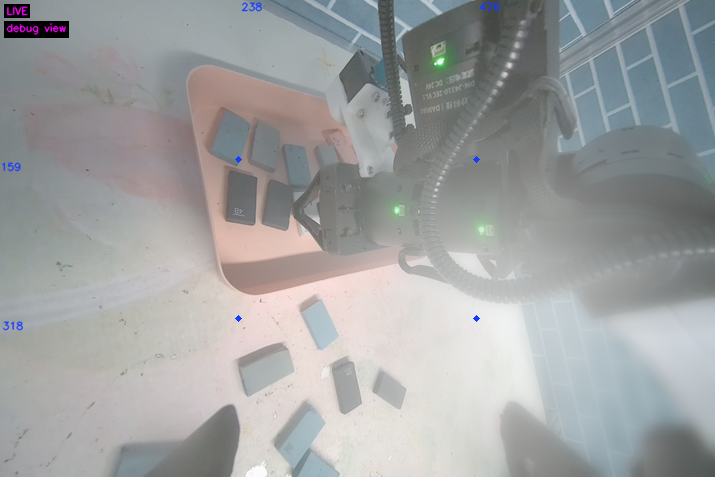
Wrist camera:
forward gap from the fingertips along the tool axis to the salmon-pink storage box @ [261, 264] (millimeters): 170
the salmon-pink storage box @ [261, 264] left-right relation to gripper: left
